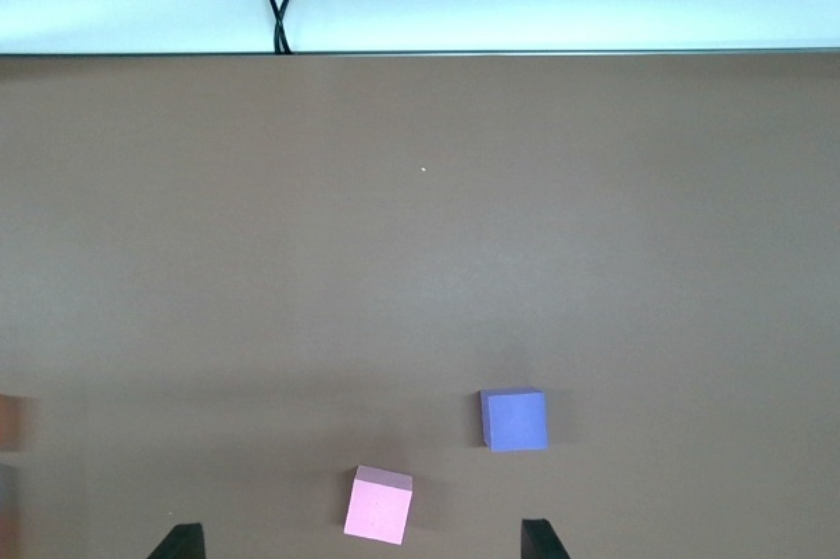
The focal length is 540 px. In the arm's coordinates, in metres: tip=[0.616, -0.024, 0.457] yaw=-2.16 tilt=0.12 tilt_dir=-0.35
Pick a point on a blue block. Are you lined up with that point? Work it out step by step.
Blue block: at (514, 412)
Going straight down, the gripper lands at: (397, 385)
Gap right in the image: about 0.123 m
Gap up in the image: about -0.025 m
Image right, in the arm's axes = (cos(yaw), sin(yaw)) = (cos(-2.16), sin(-2.16)) = (-0.556, -0.831)
Image up, in the arm's axes = (-sin(yaw), cos(yaw)) = (0.831, -0.556)
Move = gap right * image right + gap up * image up = 0.123 * (-0.556, -0.831) + (-0.025) * (0.831, -0.556) = (-0.089, -0.088) m
Goal = tip + move = (0.616, -0.024) + (-0.089, -0.088) = (0.527, -0.112) m
Distance to move = sqrt((-0.089)^2 + (-0.088)^2) = 0.125 m
Lined up (within 0.02 m)? 0.125 >= 0.02, so no
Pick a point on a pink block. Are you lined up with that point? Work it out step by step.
Pink block: at (382, 493)
Going straight down, the gripper lands at: (397, 385)
Gap right in the image: about -0.017 m
Gap up in the image: about -0.109 m
Image right, in the arm's axes = (cos(yaw), sin(yaw)) = (cos(-2.16), sin(-2.16)) = (-0.556, -0.831)
Image up, in the arm's axes = (-sin(yaw), cos(yaw)) = (0.831, -0.556)
Move = gap right * image right + gap up * image up = -0.017 * (-0.556, -0.831) + (-0.109) * (0.831, -0.556) = (-0.081, 0.075) m
Goal = tip + move = (0.616, -0.024) + (-0.081, 0.075) = (0.535, 0.051) m
Distance to move = sqrt((-0.081)^2 + 0.075^2) = 0.110 m
Lined up (within 0.02 m)? 0.110 >= 0.02, so no
